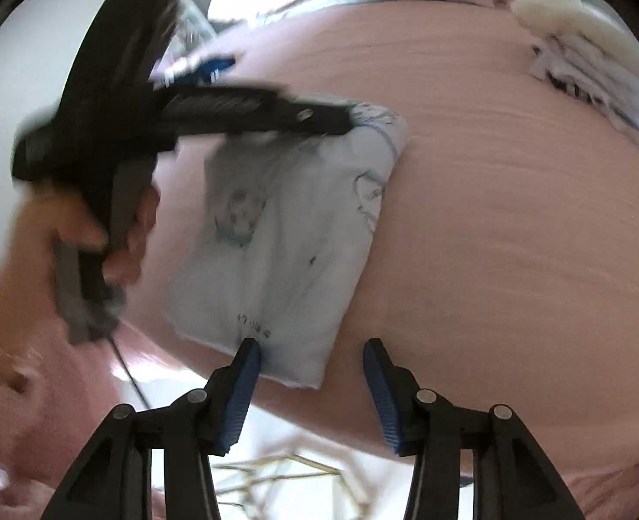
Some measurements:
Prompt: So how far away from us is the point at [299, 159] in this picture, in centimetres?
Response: around 14.5 centimetres

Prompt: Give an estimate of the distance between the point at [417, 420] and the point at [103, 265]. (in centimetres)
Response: around 15.3 centimetres

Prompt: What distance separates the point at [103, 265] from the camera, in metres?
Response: around 0.106 metres

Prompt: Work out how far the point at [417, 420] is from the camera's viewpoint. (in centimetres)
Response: around 6.7 centimetres

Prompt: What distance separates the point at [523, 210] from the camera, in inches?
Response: around 5.6 inches

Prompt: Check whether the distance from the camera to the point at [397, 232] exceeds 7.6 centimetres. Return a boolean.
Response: true

